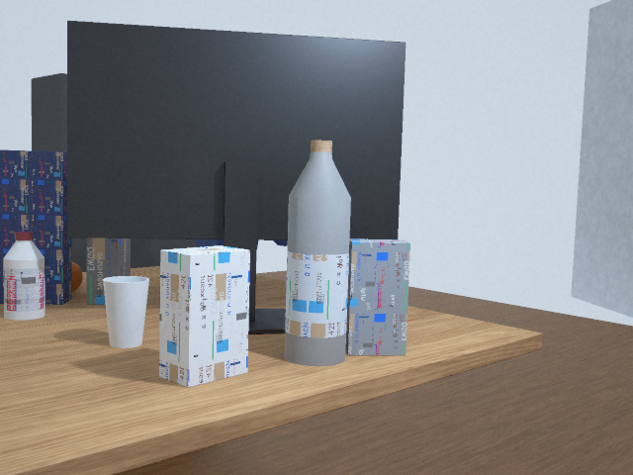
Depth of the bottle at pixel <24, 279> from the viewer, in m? Around 1.21 meters.
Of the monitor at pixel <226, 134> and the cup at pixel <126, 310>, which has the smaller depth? The cup.
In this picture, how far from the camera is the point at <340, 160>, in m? Around 1.24 meters.
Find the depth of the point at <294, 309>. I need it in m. Around 0.99 meters.
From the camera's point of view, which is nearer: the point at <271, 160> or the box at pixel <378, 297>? The box at pixel <378, 297>.
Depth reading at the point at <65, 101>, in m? Around 2.32 meters.
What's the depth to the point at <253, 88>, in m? Around 1.20 meters.
